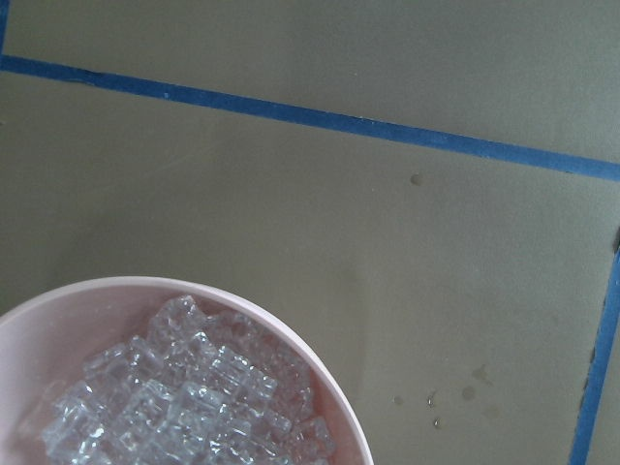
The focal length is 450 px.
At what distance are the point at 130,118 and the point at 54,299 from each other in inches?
5.30

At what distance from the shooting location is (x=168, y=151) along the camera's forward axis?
10.93 inches

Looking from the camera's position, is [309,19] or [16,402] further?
[309,19]

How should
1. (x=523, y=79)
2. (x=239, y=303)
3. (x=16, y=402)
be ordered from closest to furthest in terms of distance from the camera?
(x=239, y=303) < (x=16, y=402) < (x=523, y=79)

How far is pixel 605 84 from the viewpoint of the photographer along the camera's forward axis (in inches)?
10.36

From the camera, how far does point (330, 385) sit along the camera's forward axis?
0.18 metres

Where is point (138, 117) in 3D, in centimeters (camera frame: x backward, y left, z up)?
(-27.8, 10.7, 7.0)

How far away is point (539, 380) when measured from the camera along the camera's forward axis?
272mm

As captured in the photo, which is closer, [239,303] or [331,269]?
[239,303]

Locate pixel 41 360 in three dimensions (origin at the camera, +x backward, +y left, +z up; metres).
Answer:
(-0.231, 0.140, -0.067)

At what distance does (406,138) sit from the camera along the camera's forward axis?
0.27 m

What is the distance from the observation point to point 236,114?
0.28 meters

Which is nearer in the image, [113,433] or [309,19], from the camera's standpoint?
[113,433]

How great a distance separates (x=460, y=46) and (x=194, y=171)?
17.8 centimetres

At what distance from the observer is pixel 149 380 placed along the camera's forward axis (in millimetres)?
238

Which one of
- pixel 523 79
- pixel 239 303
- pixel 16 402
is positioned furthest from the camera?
pixel 523 79

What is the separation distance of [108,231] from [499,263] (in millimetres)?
242

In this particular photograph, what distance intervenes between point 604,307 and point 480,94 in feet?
0.49

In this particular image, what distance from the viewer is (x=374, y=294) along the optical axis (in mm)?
275

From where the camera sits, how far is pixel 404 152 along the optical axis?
10.65 inches

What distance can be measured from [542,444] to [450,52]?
0.800ft

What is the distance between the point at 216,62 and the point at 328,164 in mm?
93

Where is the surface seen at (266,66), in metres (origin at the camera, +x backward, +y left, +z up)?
(-0.273, 0.027, 0.100)
